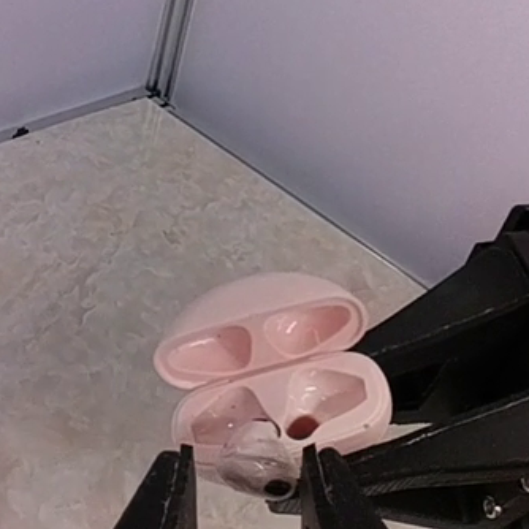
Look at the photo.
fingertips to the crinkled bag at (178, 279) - Not in frame
